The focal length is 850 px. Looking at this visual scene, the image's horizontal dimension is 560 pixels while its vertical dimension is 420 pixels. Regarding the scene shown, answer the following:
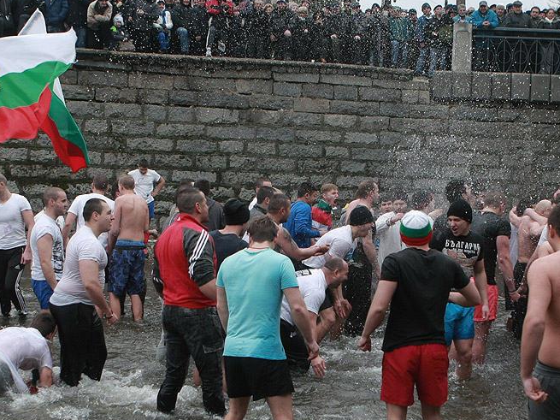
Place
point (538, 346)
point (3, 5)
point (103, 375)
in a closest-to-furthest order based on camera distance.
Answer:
point (538, 346)
point (103, 375)
point (3, 5)

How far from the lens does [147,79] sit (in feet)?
55.4

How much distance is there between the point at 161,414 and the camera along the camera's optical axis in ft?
20.5

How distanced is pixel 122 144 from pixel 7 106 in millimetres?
8808

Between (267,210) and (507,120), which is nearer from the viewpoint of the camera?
(267,210)

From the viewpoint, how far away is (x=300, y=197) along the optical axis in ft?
32.1

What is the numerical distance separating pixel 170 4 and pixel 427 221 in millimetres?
13286

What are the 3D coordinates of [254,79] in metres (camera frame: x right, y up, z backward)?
(-0.51, 2.61, -17.17)

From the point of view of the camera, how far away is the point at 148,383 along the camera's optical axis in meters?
7.34

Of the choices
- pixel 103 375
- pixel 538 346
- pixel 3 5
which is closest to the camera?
pixel 538 346

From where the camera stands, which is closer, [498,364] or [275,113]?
[498,364]

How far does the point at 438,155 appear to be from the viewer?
17210mm

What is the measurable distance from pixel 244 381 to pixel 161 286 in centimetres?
260

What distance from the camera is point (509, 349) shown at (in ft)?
29.3

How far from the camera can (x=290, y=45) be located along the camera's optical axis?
1744 cm

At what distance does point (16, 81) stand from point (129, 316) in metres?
3.48

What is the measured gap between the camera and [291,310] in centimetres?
518

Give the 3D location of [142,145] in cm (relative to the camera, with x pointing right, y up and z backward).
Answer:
(-267, 124, -1680)

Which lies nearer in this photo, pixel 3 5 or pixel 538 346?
pixel 538 346

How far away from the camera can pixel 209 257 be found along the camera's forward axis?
5890 millimetres

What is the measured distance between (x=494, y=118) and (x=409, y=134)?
1.76 metres

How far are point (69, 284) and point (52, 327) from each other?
484 millimetres

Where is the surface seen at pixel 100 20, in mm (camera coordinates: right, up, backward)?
(-3413, 3613, -16602)
